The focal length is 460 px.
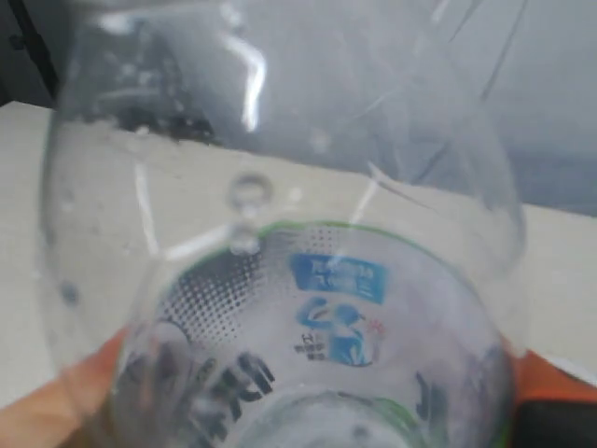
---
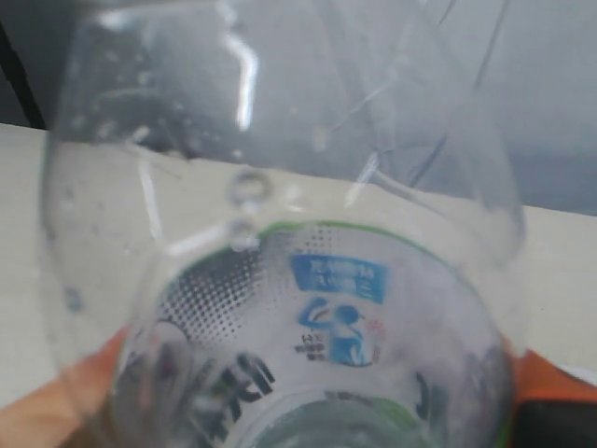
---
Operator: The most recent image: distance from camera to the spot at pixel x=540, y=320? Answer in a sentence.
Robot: The camera is 25.6 cm from the spot at pixel x=540, y=320.
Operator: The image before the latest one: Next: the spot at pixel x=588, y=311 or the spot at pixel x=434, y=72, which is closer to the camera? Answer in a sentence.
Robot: It's the spot at pixel x=588, y=311.
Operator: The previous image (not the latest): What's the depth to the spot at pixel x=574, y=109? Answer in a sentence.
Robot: The camera is 37.1 cm from the spot at pixel x=574, y=109.
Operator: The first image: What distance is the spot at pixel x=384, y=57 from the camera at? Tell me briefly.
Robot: 38.0 cm, roughly.
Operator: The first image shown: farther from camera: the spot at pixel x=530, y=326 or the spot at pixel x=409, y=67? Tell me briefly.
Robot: The spot at pixel x=409, y=67, by depth.
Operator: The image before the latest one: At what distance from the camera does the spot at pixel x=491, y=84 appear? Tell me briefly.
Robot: About 39.0 cm.
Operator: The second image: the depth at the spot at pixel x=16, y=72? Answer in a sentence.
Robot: The camera is 70.3 cm from the spot at pixel x=16, y=72.
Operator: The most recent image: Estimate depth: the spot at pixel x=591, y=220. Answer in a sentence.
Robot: The depth is 31.9 cm.
